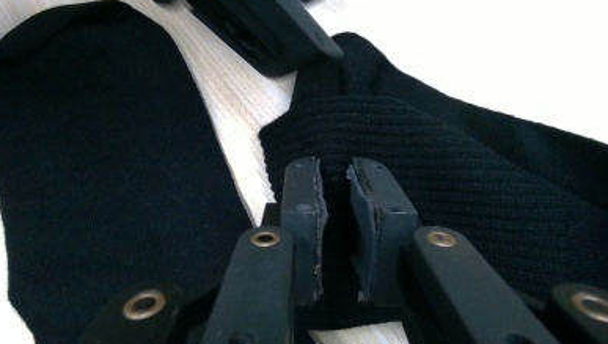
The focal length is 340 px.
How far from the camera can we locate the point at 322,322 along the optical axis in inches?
3.76

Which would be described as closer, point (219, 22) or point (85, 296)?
point (219, 22)

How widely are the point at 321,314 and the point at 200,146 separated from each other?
78 millimetres

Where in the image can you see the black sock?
(443, 181)

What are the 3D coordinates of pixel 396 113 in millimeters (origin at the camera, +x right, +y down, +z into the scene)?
(27, -17, 100)

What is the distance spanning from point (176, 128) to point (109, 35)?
2.21 inches

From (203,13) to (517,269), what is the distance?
0.110m

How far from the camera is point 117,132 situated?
0.446 feet

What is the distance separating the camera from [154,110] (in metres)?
0.139

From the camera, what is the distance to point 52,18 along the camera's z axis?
14.6 cm

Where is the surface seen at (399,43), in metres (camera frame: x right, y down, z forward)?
(0.043, -0.058, 0.151)

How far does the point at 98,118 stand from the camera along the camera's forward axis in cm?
13.8

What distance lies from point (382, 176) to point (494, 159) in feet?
0.113

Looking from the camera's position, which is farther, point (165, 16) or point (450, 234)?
point (165, 16)

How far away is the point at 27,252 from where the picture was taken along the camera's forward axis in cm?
12.3

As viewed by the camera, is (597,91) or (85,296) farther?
(597,91)

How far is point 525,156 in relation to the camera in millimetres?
104

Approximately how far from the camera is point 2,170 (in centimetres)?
13.3
